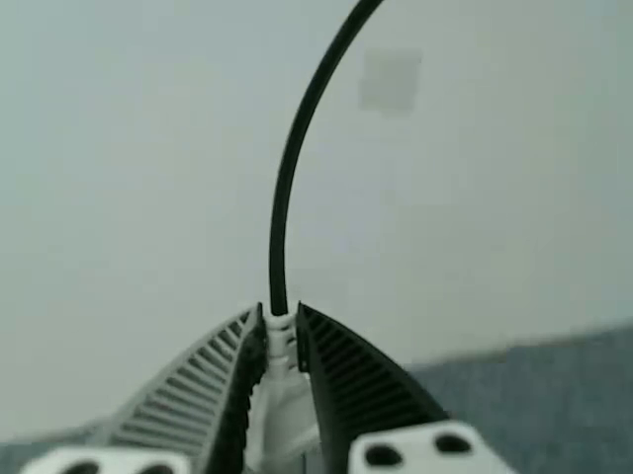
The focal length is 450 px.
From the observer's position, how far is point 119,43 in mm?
351

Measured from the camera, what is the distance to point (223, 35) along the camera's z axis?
1.209 ft

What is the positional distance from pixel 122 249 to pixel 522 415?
46.3 cm

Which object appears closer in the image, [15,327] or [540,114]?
[15,327]

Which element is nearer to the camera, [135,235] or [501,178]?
[135,235]

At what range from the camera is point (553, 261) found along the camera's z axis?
0.53 meters

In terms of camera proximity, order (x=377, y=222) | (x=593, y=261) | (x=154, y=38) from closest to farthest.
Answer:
1. (x=154, y=38)
2. (x=377, y=222)
3. (x=593, y=261)

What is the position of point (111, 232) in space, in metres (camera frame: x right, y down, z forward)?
(-0.179, -0.004, 0.395)

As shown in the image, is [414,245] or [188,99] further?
[414,245]

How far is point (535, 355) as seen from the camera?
0.61 meters

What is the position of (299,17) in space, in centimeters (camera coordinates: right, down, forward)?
(-1.3, -18.6, 37.9)

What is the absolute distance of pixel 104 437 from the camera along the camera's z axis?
0.08 meters

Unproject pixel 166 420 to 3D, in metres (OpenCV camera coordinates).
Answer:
(-0.027, 0.034, 0.083)

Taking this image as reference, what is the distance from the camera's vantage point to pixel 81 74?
34.8 cm

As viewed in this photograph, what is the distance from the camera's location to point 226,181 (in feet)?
1.31

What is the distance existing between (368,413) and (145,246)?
359 mm

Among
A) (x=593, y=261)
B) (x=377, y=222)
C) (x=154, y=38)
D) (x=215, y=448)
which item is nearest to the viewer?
(x=215, y=448)

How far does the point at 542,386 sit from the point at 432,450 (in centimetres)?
56.8

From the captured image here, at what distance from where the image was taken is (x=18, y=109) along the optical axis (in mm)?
343

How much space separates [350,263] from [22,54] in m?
0.33

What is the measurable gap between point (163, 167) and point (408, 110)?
0.762 ft

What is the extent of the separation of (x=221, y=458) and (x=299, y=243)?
14.09 inches

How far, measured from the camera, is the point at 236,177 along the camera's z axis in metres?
0.40
